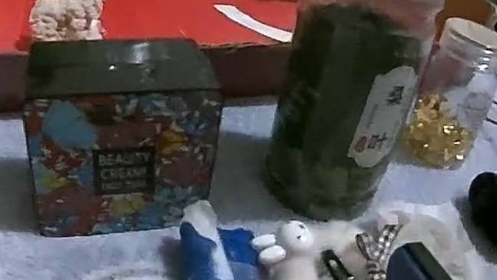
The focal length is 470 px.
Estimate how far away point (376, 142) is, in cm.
16.8
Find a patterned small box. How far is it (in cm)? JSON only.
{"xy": [119, 118], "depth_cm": 14.6}
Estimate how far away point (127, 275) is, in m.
0.15
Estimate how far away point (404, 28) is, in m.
0.14
